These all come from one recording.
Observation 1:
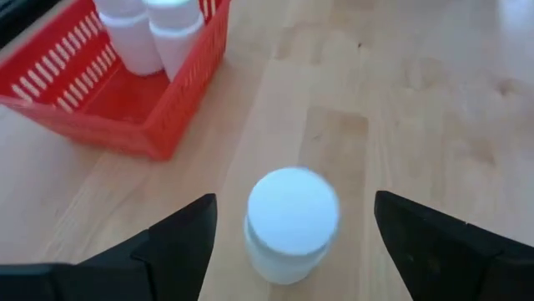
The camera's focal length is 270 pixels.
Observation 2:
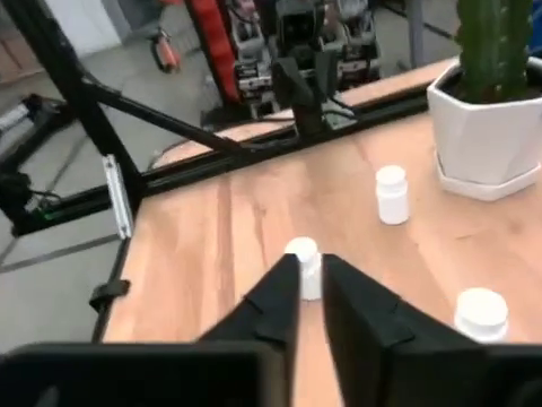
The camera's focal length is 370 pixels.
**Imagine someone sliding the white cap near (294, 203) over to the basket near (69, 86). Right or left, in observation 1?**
left

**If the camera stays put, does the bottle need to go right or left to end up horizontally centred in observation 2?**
left

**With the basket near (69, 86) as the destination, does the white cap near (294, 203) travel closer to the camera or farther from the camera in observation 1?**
farther

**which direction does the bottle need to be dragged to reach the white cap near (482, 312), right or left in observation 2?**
right

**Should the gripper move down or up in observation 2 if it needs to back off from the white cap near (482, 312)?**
up

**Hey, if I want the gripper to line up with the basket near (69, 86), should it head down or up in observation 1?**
up

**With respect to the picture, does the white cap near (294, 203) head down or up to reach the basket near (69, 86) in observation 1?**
up

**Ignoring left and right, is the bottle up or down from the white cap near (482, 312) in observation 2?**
up

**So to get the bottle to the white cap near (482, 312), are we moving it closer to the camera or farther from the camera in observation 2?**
closer

